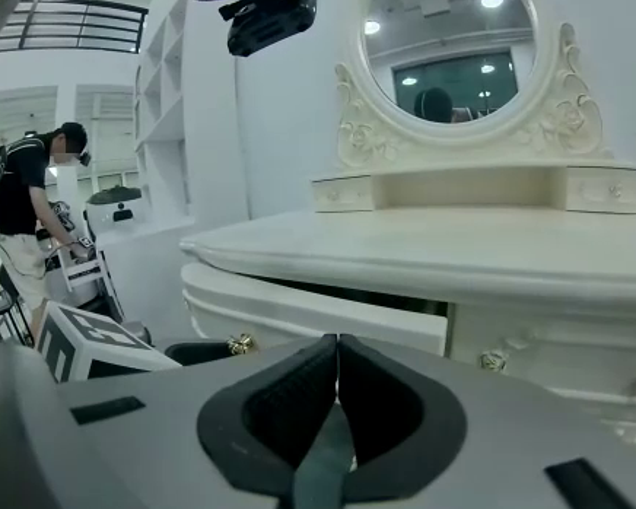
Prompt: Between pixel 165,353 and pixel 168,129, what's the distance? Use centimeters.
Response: Approximately 116.4 centimeters

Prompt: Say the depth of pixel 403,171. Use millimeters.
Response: Approximately 415 millimeters

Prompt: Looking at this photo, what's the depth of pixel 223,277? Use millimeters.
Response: Approximately 295 millimeters

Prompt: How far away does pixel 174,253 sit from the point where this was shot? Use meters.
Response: Approximately 0.698 meters

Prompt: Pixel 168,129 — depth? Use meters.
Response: Approximately 0.891 meters

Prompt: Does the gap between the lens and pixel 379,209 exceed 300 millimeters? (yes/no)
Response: Yes

